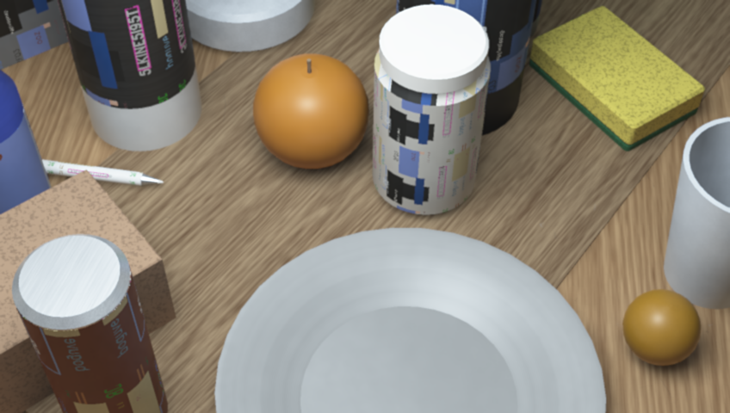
the jar seen at <429, 107> observed depth = 594 millimeters
camera depth of the sponge seen at <615, 77> = 719 millimeters
Euclidean distance the jar seen at <429, 107> to the can seen at <89, 327> = 228 millimeters
the ball seen at <661, 327> depth value = 580 millimeters
point <405, 105> camera distance = 598 millimeters
